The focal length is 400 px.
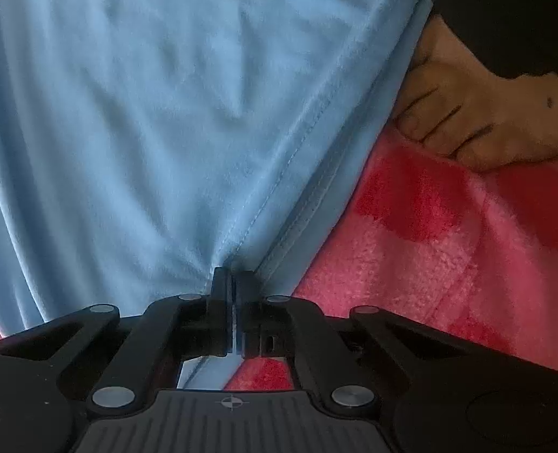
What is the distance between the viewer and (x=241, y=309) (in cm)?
10.9

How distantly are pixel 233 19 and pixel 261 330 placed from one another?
0.130 meters

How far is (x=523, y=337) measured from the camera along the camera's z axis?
14.3 cm

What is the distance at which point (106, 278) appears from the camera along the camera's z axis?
0.165 meters

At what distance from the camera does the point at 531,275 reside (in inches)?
5.73

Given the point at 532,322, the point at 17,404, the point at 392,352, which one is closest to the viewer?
the point at 17,404

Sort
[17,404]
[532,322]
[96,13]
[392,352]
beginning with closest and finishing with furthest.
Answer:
[17,404], [392,352], [532,322], [96,13]

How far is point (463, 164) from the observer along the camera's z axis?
0.163 metres

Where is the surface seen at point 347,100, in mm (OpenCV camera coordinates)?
(27, -49, 152)

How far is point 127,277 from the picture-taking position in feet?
0.534

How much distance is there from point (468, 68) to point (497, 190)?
5.4 cm

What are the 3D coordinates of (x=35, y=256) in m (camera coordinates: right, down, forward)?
(-0.116, 0.017, 0.170)

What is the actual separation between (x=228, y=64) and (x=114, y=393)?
137 mm

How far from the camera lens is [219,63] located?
6.29 inches

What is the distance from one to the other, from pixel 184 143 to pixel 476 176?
0.126m

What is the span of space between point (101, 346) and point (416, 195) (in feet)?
0.418

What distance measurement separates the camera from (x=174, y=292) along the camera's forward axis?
160 millimetres

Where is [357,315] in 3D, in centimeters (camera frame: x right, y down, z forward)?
(1.9, 2.1, 9.3)

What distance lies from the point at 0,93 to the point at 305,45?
173 mm

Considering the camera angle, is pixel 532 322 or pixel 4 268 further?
pixel 4 268

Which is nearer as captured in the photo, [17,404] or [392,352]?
[17,404]

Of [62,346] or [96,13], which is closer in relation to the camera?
[62,346]

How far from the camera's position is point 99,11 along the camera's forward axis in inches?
6.78
